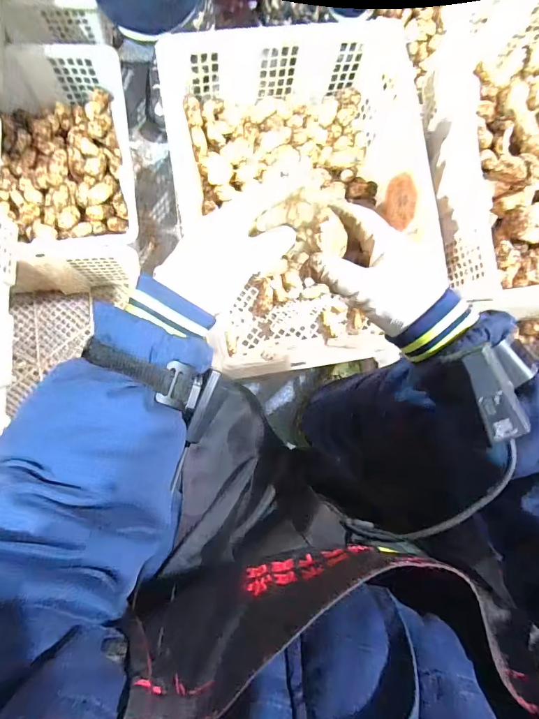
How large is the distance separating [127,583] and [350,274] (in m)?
0.296

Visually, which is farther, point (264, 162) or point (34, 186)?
point (34, 186)

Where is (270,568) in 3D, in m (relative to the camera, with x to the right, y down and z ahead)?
(0.001, 0.122, 0.233)

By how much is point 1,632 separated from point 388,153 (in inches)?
28.69

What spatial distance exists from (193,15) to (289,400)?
27.73 inches

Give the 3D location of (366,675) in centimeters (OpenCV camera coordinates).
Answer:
(3.9, 12.6, 15.9)

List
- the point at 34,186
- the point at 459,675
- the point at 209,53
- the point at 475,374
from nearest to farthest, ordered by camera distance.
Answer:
the point at 459,675 → the point at 475,374 → the point at 209,53 → the point at 34,186

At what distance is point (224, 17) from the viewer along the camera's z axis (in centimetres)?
87.8

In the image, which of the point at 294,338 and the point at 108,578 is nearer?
the point at 108,578

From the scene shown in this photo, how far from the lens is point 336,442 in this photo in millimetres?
627

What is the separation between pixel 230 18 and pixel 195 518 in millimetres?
1037

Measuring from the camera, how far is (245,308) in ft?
2.309

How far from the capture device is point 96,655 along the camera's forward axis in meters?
0.182

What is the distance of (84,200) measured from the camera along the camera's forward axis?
2.383 feet

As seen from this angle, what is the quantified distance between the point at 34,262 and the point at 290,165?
460 millimetres

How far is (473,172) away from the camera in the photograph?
634mm

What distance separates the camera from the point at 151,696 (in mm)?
165

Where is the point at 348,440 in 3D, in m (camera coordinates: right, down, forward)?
(0.117, 0.119, 0.590)

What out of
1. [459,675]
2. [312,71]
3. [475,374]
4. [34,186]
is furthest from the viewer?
[34,186]

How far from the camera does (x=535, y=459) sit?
11.12 inches

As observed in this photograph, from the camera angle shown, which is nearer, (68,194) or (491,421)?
(491,421)

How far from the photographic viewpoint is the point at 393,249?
344 mm

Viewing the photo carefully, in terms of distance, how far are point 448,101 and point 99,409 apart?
75.8 centimetres
